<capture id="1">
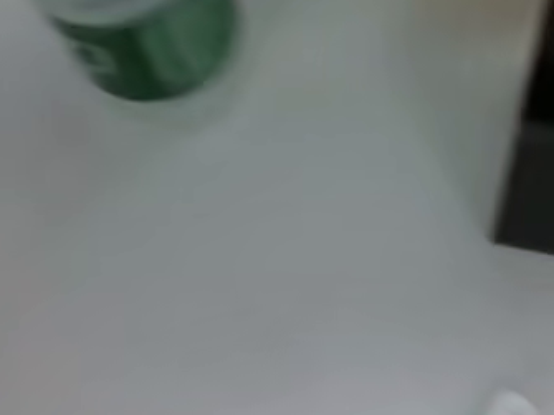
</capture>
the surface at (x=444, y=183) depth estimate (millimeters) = 349
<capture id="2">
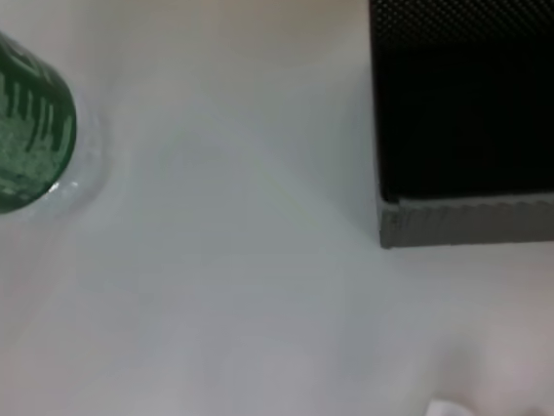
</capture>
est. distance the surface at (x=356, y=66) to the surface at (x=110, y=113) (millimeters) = 97
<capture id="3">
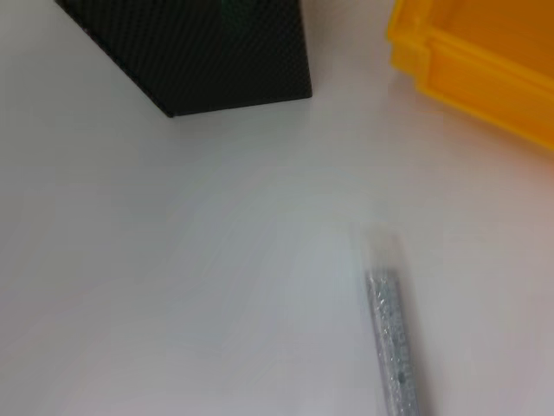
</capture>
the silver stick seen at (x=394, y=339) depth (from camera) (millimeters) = 220
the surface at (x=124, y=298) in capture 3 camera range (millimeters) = 238
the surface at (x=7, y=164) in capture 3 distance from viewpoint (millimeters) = 257
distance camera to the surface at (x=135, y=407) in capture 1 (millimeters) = 336
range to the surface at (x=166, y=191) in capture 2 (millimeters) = 225
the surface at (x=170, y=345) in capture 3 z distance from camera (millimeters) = 232
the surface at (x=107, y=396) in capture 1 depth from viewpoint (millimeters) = 339
